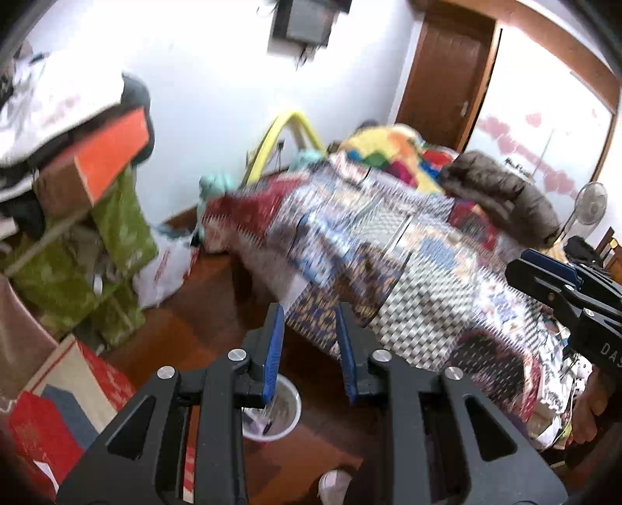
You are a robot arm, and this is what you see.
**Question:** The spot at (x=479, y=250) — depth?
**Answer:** Approx. 608mm

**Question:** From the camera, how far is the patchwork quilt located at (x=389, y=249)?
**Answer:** Approx. 540mm

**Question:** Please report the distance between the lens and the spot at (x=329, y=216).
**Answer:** Approx. 529mm

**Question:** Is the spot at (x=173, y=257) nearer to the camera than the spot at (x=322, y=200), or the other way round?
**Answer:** The spot at (x=322, y=200)

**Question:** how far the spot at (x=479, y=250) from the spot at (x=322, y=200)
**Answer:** Approx. 507mm

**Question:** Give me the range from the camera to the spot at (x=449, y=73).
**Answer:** Approx. 1882mm

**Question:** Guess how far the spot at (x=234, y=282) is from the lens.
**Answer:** Approx. 797mm

